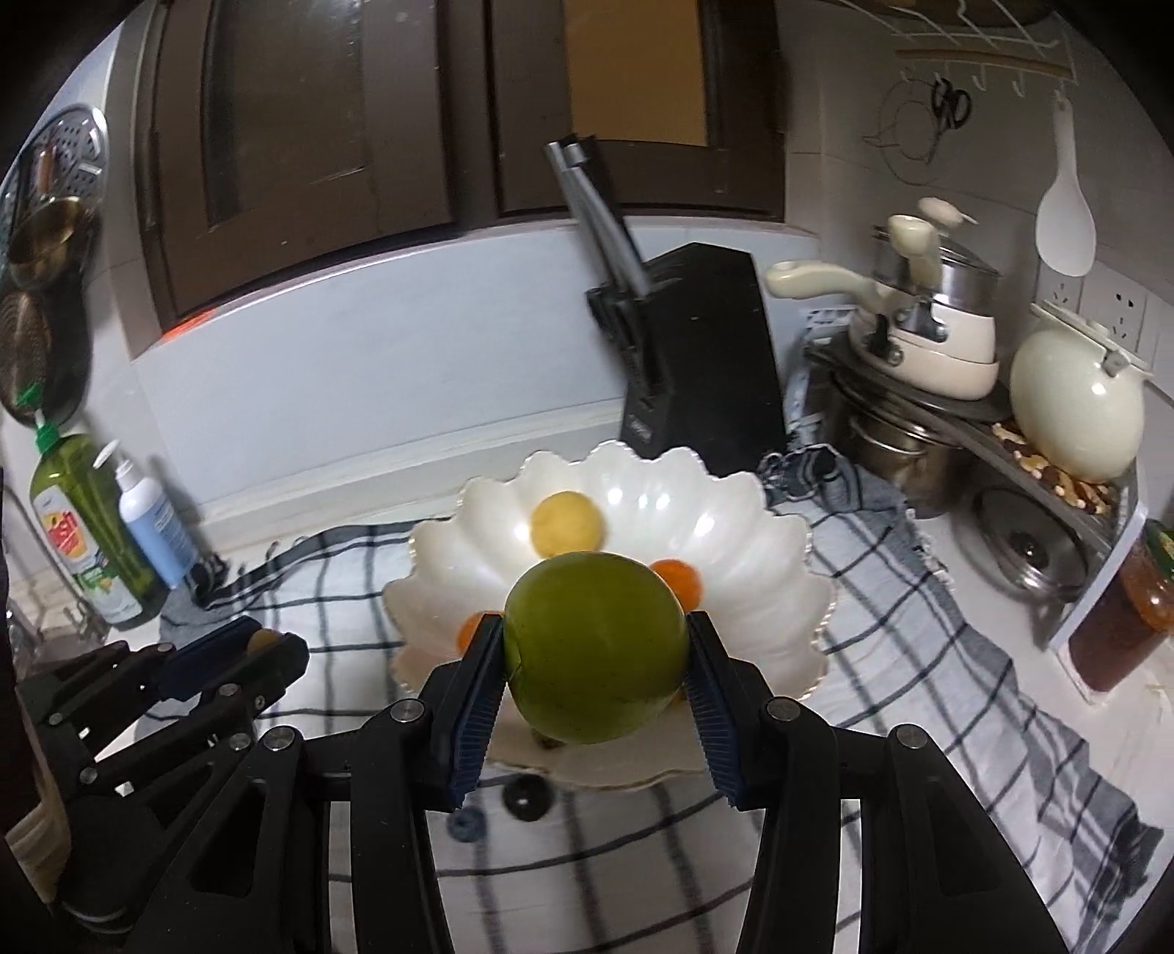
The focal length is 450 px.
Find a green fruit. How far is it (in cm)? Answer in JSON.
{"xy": [596, 641], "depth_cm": 9.1}
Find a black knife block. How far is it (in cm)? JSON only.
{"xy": [695, 343], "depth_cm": 33.4}
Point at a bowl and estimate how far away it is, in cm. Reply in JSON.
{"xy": [768, 607], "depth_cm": 29.5}
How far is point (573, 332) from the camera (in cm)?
42.6
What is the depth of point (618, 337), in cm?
36.0
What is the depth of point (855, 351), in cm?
40.1
